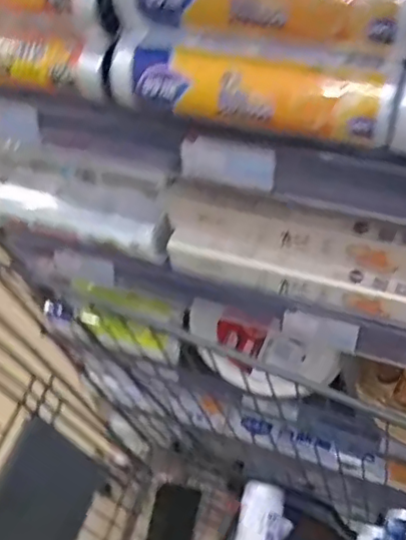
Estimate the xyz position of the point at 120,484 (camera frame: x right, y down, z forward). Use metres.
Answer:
(-0.115, 0.300, 0.857)

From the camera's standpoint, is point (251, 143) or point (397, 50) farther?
point (251, 143)

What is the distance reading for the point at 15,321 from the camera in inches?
27.36

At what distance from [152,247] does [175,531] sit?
454 millimetres

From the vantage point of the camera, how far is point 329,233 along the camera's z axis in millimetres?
529

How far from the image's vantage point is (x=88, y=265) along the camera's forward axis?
0.69m

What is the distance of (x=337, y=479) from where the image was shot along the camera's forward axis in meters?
0.83

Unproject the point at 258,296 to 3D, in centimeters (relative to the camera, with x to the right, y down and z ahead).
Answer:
(5.5, 2.6, 60.5)

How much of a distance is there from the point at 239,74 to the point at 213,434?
635 millimetres

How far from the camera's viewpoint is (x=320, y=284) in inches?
21.80

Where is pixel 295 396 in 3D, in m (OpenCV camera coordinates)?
(0.113, 0.155, 0.739)

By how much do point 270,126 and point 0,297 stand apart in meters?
0.40

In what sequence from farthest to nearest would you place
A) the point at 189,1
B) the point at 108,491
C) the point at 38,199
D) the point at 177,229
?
the point at 108,491, the point at 38,199, the point at 177,229, the point at 189,1

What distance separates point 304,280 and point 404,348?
0.385 ft

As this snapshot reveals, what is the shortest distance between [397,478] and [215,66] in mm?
662

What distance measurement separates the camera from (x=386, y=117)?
38.6 cm

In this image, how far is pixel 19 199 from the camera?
661mm

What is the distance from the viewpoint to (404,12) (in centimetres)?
34.8

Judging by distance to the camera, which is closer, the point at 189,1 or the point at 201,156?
the point at 189,1

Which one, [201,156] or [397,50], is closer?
[397,50]

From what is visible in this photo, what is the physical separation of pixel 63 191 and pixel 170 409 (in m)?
0.41

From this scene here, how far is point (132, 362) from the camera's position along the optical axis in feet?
3.00

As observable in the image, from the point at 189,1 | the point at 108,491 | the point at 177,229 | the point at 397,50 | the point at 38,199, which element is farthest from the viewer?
the point at 108,491
